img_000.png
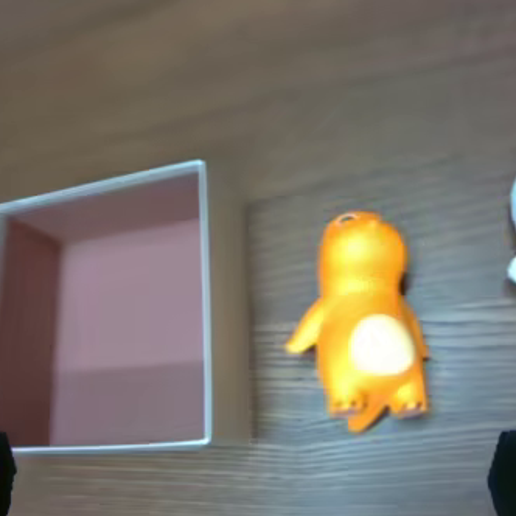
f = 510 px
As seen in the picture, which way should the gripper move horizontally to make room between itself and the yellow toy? left
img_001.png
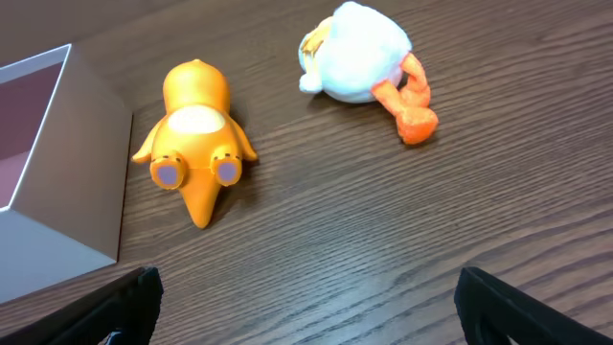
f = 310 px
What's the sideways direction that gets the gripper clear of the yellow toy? right
